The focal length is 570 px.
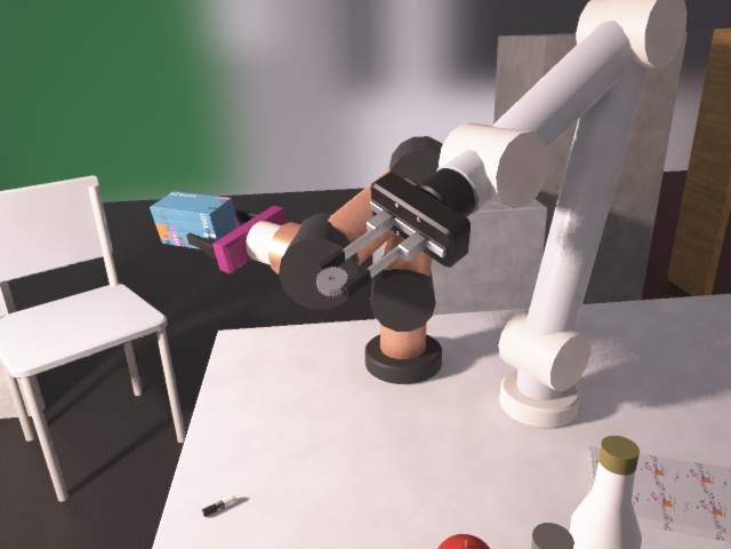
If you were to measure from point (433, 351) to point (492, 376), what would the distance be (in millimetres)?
112

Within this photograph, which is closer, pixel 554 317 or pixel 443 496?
pixel 443 496

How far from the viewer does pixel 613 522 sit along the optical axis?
0.491 m

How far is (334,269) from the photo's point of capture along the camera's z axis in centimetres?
61.3

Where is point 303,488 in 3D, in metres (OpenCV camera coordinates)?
(-0.084, 0.288, 0.766)

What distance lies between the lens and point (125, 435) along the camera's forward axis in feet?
6.480

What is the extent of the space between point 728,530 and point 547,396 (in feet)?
0.902

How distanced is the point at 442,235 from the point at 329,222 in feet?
0.815

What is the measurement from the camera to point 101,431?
199.7 centimetres

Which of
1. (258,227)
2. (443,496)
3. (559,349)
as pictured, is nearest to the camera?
(443,496)

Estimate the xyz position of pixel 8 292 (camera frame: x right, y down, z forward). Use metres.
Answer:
(-1.216, 0.060, 1.937)

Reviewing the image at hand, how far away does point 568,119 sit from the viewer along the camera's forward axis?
2.330 ft

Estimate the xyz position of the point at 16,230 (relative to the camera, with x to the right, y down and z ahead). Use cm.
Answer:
(-108.7, -13.7, 177.2)

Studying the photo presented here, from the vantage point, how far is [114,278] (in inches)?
79.01

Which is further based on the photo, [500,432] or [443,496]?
[500,432]

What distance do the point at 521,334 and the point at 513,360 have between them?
0.046 metres

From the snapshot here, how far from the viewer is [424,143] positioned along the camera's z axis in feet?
2.890

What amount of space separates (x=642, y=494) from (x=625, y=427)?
0.156 m

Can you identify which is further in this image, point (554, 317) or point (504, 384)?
point (504, 384)

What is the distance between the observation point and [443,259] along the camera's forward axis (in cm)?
63.8

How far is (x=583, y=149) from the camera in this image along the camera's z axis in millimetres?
780

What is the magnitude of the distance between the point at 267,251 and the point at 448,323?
19.10 inches

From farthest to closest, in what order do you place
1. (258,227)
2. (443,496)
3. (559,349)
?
(258,227) → (559,349) → (443,496)
